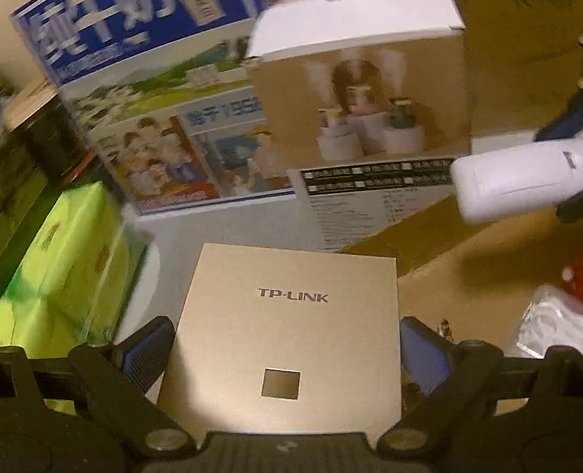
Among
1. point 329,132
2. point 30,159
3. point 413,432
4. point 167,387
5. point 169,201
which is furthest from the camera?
point 169,201

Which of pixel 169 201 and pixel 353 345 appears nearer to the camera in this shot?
pixel 353 345

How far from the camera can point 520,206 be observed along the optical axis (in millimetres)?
179

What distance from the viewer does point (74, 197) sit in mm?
352

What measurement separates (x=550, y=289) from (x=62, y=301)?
36.2 centimetres

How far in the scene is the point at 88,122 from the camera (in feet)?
1.175

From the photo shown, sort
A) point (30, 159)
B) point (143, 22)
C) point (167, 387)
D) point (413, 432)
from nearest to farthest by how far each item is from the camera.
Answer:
point (413, 432)
point (167, 387)
point (143, 22)
point (30, 159)

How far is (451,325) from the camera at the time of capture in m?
0.267

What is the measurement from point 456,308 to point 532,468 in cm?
24.1

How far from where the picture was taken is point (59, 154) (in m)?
0.392

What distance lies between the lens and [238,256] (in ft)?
0.540

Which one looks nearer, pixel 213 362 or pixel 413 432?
pixel 413 432

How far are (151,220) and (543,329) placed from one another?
397 millimetres

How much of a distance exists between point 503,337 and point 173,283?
0.941 feet

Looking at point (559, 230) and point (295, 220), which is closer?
point (559, 230)

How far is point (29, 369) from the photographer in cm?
7.5

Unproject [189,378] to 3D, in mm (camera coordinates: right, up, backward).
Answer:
(-35, -49, -132)

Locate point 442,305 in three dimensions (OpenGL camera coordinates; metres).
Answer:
(0.109, -0.050, -0.279)

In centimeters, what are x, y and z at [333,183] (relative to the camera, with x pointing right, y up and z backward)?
(3.0, 3.8, -28.7)

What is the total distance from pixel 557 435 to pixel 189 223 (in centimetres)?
40.2

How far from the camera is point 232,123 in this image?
349mm

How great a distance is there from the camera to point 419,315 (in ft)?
0.915

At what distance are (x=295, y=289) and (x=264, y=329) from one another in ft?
0.067
